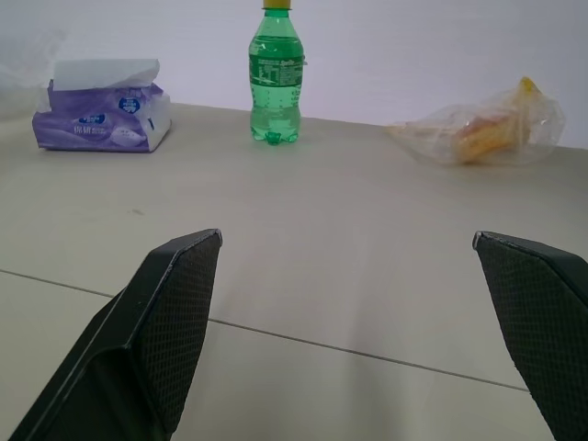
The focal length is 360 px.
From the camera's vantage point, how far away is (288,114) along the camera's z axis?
1.502 feet

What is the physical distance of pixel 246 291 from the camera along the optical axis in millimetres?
220

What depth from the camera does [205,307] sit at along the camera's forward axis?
90mm

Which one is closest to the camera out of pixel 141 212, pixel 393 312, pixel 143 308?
pixel 143 308

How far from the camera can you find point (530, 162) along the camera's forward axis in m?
0.458

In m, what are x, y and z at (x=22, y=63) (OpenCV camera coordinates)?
(-0.392, -0.229, 0.525)

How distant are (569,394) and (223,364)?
13.9 centimetres

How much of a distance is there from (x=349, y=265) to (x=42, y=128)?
0.365m

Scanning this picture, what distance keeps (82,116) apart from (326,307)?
35.6cm

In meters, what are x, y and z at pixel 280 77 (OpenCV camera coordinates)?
(-0.011, -0.168, 0.428)

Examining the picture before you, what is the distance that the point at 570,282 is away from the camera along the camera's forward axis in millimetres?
66

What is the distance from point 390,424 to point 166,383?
12.2cm

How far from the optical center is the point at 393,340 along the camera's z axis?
19.3 cm

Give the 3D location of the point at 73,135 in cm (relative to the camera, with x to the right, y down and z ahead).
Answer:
(-23.8, -9.3, 39.4)

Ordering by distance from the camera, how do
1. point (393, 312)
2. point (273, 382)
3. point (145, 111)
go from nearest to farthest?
point (273, 382), point (393, 312), point (145, 111)

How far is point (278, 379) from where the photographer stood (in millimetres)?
166

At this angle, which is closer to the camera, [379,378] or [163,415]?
[163,415]

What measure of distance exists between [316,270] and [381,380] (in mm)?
87

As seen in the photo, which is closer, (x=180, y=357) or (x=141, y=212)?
(x=180, y=357)

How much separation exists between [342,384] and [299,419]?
0.092 ft

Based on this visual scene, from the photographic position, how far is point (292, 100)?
45.2 cm

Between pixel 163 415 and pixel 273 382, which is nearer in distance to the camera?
pixel 163 415

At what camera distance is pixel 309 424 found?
14.9 centimetres
